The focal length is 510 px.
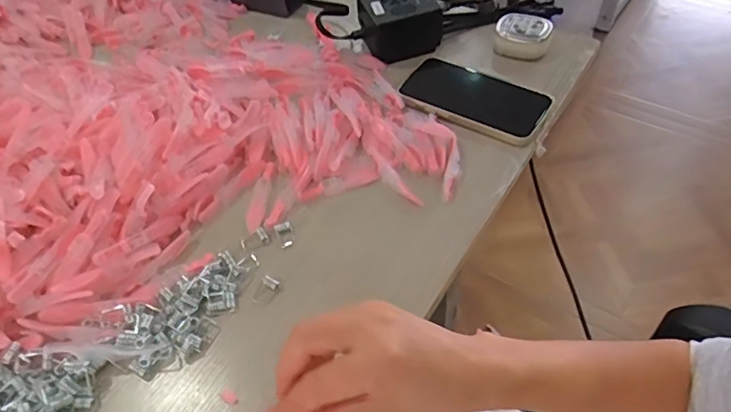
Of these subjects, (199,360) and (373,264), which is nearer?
(199,360)

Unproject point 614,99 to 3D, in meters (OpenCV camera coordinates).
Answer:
(0.806, -0.340, 1.651)

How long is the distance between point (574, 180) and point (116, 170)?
4.131 feet

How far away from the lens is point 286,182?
0.47 m

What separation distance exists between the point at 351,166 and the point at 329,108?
0.07 meters

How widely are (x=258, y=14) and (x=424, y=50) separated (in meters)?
0.23

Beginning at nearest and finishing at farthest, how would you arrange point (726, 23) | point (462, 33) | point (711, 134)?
point (462, 33), point (711, 134), point (726, 23)

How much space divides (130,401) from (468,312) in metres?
0.94

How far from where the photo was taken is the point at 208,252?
16.81 inches

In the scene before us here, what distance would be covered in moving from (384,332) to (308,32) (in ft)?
1.47

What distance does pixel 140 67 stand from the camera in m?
0.58

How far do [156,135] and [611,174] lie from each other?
52.07 inches

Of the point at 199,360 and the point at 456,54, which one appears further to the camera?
the point at 456,54

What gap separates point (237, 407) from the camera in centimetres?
34.5

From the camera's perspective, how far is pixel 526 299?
1.20 meters

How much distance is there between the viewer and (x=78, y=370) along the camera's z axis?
35.7 centimetres

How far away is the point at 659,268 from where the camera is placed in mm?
1263

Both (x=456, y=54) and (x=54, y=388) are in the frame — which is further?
(x=456, y=54)

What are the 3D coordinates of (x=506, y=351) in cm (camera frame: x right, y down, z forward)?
(8.7, 8.9, 30.3)

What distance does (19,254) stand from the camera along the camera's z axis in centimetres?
40.6

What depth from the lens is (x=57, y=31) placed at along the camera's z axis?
2.151 feet

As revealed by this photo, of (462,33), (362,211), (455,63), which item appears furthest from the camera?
(462,33)

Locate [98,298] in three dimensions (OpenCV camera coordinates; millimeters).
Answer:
(-205, 72, 398)
